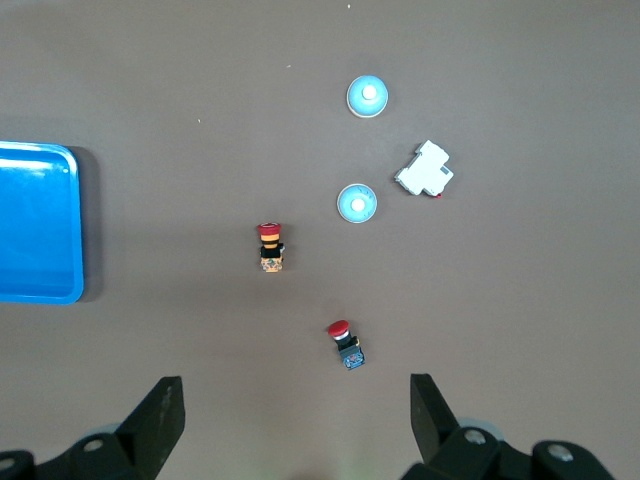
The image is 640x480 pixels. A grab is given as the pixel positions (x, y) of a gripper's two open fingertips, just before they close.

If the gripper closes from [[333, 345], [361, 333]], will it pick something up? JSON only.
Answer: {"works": true}

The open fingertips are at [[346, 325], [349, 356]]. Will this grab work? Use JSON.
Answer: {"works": false, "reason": "too_narrow"}

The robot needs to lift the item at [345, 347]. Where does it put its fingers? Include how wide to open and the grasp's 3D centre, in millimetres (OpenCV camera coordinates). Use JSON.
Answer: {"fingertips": [[333, 348], [362, 334]], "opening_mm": 58, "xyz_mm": [45, 173, 671]}

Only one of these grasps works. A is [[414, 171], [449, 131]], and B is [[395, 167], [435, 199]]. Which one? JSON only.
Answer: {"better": "B", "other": "finger_hits_object"}

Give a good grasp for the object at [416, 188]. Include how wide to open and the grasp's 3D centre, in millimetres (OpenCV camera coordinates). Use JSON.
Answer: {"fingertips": [[404, 156], [445, 190]], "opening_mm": 86, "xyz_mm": [166, -110, 623]}

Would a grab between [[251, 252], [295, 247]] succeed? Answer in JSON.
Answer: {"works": true}

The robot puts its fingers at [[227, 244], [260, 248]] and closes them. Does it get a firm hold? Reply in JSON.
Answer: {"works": false, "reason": "finger_hits_object"}

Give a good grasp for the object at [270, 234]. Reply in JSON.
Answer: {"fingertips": [[256, 247], [289, 245]]}

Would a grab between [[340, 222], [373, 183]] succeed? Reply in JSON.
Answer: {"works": true}

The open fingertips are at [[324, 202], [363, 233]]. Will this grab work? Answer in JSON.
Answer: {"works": false, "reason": "slips"}

